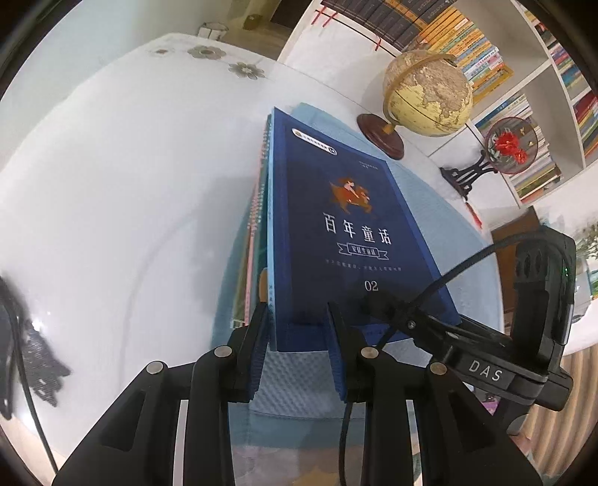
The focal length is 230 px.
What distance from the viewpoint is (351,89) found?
456 millimetres

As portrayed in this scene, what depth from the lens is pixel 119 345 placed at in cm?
13.8

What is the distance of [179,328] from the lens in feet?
0.55

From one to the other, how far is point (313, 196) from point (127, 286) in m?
0.18

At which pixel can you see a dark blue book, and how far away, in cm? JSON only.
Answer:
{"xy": [348, 232], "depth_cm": 17.7}

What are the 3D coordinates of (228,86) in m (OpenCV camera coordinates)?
(-0.116, -0.278, 0.308)

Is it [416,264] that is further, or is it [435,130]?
[435,130]

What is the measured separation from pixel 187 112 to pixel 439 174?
669 mm

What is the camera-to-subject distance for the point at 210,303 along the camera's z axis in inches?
7.36

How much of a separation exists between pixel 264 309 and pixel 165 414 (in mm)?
71

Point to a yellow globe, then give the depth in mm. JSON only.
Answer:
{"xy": [426, 97], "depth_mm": 277}

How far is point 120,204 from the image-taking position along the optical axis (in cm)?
17.8

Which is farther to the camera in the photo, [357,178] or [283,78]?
[283,78]

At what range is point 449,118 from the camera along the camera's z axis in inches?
11.35

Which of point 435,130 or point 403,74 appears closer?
point 403,74

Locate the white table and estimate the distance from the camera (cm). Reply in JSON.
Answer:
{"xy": [112, 180], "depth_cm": 18.0}

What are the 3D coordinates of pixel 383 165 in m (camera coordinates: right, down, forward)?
(0.112, -0.107, 0.266)

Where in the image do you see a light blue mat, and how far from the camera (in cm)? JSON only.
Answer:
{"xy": [449, 239], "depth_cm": 42.3}

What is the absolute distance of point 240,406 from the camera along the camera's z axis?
6.27 inches

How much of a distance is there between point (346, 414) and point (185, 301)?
200mm

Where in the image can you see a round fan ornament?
[508,146]

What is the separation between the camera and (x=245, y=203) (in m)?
0.24
